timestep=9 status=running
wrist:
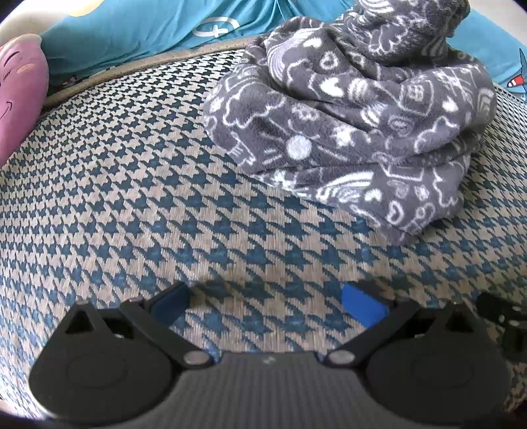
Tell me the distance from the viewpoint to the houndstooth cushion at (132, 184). From where the picture was taken, the houndstooth cushion at (132, 184) is about 6.7 inches away.
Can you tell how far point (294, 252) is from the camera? In camera coordinates, point (294, 252) has a depth of 5.7 inches.
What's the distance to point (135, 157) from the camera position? Measured from the camera, point (135, 157) is 7.2 inches away.
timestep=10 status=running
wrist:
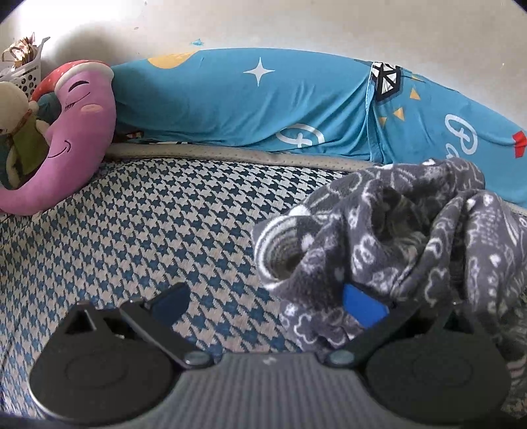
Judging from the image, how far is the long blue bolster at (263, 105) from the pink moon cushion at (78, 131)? The distance separating the long blue bolster at (263, 105) and the pink moon cushion at (78, 131) is roughly 11.8 inches.
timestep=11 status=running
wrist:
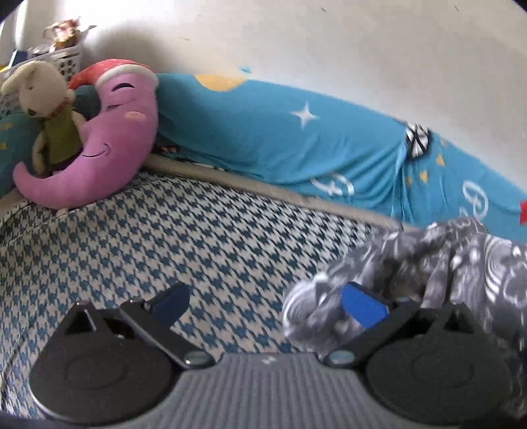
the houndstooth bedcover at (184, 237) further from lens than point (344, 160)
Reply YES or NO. NO
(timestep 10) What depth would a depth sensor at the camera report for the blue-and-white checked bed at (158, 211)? Judging by eye, the blue-and-white checked bed at (158, 211) is 11.6 inches from the camera.
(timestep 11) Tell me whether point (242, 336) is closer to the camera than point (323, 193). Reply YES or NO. YES
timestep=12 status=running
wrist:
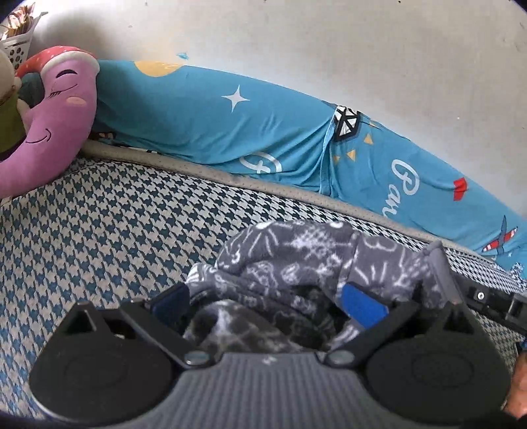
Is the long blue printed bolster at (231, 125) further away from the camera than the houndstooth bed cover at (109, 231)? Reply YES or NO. YES
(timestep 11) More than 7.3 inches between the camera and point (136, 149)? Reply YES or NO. YES
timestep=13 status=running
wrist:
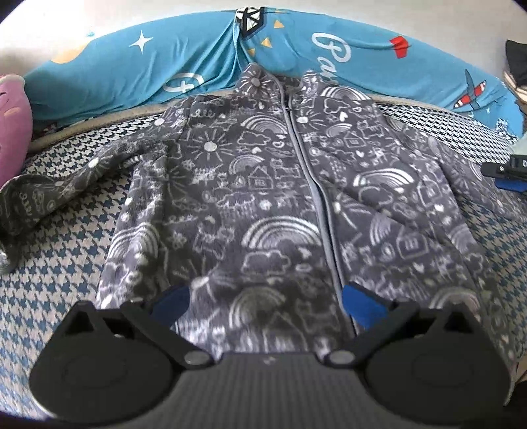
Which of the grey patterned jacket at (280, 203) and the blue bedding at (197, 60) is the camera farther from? As for the grey patterned jacket at (280, 203) and the blue bedding at (197, 60), the farther away is the blue bedding.
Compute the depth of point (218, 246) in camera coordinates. The distance from the camera to point (218, 246) comes out to 8.0 inches.
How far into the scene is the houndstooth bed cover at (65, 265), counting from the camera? In this image, the depth of the houndstooth bed cover at (65, 265) is roughly 7.6 inches.
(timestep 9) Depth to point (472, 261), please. The range from the camera to point (472, 261) is 5.4 inches.
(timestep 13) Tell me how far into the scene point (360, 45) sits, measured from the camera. From where the picture was taken, point (360, 45) is about 14.6 inches away.
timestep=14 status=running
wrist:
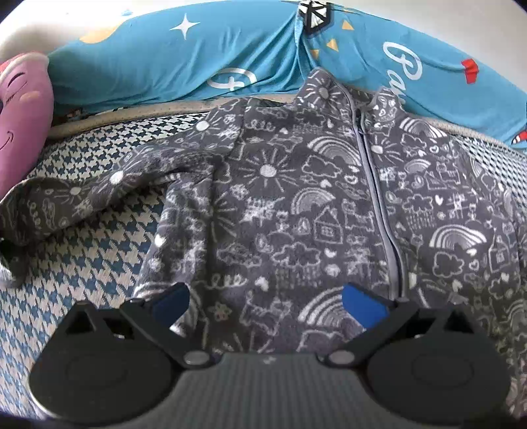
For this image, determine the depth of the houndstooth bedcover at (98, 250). The camera sees the houndstooth bedcover at (98, 250) at a depth of 7.7 inches.
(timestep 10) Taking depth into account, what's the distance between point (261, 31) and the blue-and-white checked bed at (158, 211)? Between point (261, 31) and the blue-and-white checked bed at (158, 211), the distance is 14.6 inches.
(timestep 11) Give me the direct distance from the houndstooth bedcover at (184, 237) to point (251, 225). As the crow flies, the houndstooth bedcover at (184, 237) to point (251, 225) is 3.8 inches.
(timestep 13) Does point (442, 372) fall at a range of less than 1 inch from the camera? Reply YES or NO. NO
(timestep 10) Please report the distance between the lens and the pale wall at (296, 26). Looking through the camera, the pale wall at (296, 26) is about 13.1 inches away.
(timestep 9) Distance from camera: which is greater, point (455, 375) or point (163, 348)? Of the pair point (455, 375) and point (163, 348), the one farther out is point (163, 348).
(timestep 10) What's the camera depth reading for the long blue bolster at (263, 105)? From the lens, the long blue bolster at (263, 105) is about 14.0 inches away.
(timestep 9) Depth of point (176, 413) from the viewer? Measured from the camera, point (176, 413) is 1.5 inches away.
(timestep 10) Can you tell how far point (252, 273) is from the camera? The depth at point (252, 273) is 9.4 inches.
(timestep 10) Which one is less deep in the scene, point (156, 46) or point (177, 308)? Between point (156, 46) and point (177, 308), the one that comes first in depth is point (177, 308).
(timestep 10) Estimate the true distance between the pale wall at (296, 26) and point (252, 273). distance from the pale wall at (296, 26) to point (252, 273) is roughly 16.7 inches
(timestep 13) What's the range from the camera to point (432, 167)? The estimated depth of point (432, 167) from the camera is 9.8 inches.
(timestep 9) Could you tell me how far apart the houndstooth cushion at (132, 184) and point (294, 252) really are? Straight-line distance, the houndstooth cushion at (132, 184) to point (294, 252): 5.3 inches.
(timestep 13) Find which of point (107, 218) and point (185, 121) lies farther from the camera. Ranking point (107, 218) and point (185, 121) by depth, the farther comes out as point (185, 121).
